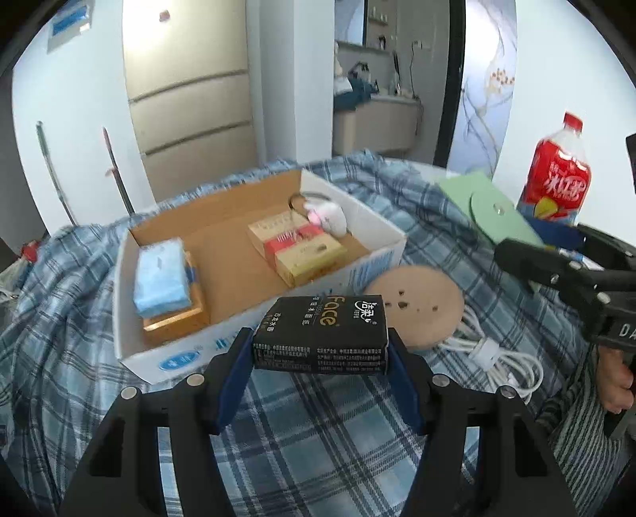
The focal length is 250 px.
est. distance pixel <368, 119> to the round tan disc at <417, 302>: 1.479 metres
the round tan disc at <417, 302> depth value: 0.169 metres
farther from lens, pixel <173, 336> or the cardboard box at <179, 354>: pixel <173, 336>
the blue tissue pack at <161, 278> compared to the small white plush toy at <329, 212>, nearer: the blue tissue pack
